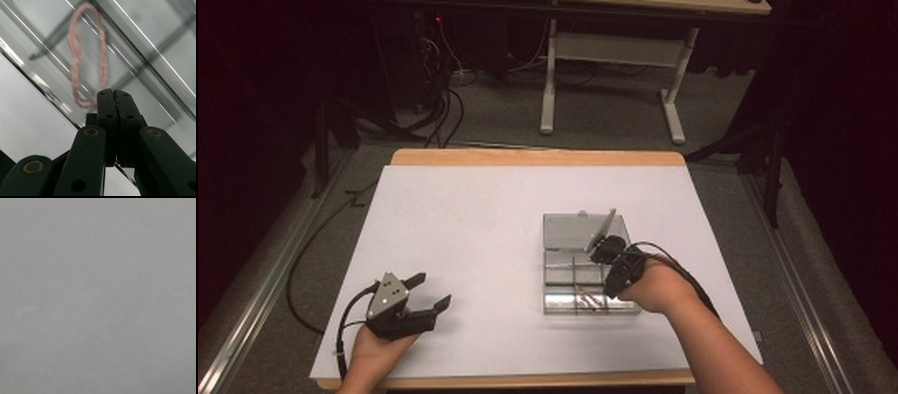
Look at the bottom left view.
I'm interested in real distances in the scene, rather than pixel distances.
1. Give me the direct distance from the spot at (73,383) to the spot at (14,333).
31 millimeters.
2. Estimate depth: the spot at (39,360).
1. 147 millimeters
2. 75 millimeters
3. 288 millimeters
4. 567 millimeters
1
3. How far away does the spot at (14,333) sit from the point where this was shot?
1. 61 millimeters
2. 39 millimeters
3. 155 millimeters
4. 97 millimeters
3
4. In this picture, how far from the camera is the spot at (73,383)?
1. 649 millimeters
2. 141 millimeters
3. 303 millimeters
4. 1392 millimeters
2
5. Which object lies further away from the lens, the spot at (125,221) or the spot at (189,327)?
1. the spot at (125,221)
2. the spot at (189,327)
1
